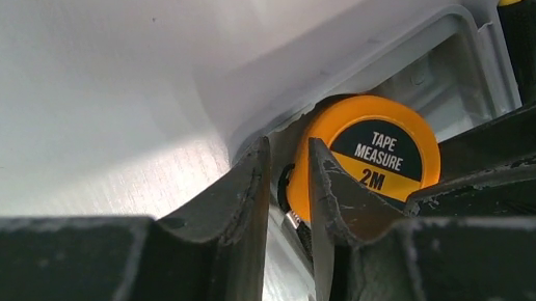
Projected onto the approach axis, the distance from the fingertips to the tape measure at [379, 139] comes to 1.0 cm.
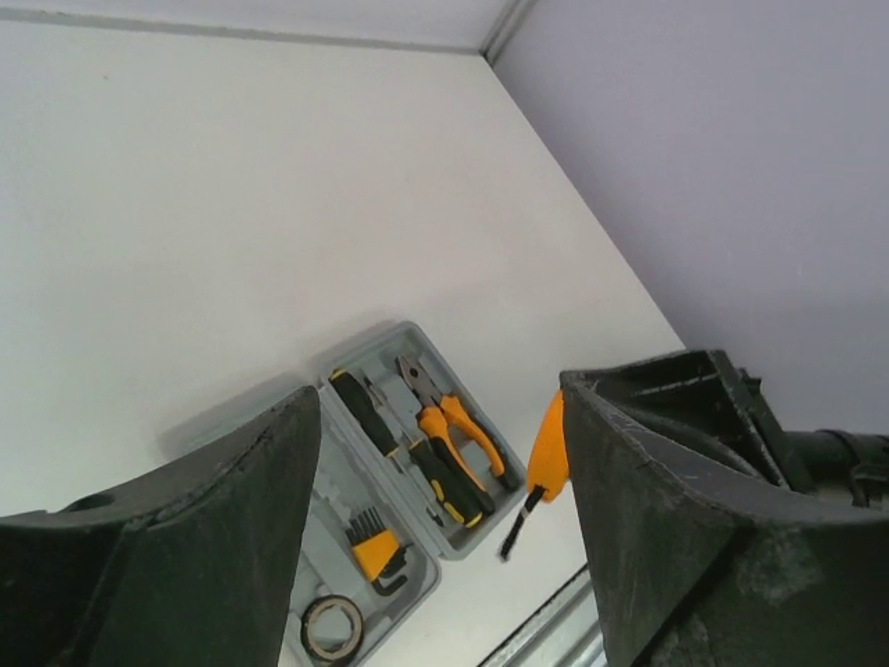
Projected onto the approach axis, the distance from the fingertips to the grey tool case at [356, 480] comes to 11.1 cm.
